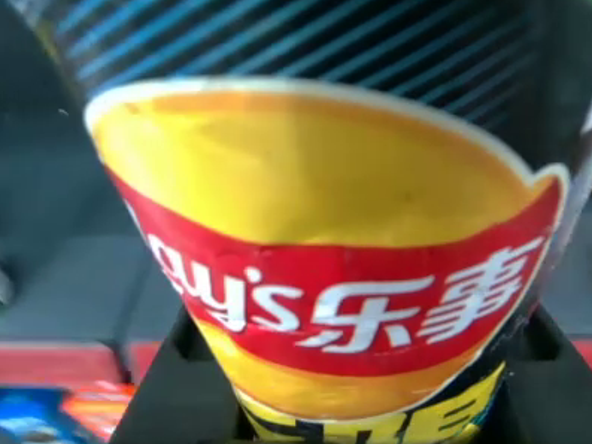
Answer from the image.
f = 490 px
Not the pixel distance, the real one: how far is point (60, 108) from point (100, 368)? Roughly 343 mm.
I'd like the distance from the camera to point (23, 64). Roughly 570 mm.
From the camera, how far is point (32, 274)? Roughly 485 mm.
What depth does the camera see point (100, 368) at? Roughly 433 mm.
I'm wondering how far point (90, 288) is from point (32, 274). Roughly 71 mm.
distance camera point (85, 413) Roughly 676 mm.
Can you estimate how far point (23, 64) is from point (100, 414)? Roughly 459 mm.
Is point (60, 108) more distant from the camera than 270 mm? Yes.
